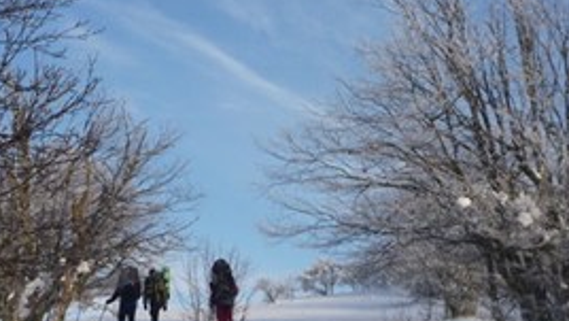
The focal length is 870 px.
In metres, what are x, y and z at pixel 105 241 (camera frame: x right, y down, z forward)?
(-2.90, 1.30, 13.93)

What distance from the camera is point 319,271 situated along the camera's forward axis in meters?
66.1

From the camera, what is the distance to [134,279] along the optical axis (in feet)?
59.4

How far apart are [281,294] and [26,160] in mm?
60564

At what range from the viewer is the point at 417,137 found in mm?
13491

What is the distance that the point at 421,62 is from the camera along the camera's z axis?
14.0 m

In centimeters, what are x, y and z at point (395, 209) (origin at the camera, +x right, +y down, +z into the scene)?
(164, 71, 1312)

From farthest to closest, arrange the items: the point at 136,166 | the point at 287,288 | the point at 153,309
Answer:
the point at 287,288 > the point at 153,309 > the point at 136,166

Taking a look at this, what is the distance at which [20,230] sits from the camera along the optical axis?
5090 millimetres

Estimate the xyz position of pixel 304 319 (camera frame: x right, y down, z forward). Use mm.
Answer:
(659, 5475, 30576)

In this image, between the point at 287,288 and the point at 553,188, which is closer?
the point at 553,188

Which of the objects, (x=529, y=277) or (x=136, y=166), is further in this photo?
(x=136, y=166)

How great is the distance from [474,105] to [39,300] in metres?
7.49

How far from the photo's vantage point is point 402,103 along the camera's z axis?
13.8 metres

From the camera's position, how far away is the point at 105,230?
13.7 m

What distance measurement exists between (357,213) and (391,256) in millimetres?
868

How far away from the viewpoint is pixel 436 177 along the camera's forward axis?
13117 millimetres

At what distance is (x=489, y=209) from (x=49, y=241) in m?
5.99

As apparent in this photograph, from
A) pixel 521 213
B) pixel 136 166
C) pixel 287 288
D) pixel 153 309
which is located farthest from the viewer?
pixel 287 288

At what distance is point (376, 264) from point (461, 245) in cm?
147

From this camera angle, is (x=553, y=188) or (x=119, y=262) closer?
(x=553, y=188)

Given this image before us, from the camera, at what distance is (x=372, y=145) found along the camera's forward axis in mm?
13777

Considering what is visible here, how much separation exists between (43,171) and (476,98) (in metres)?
9.78
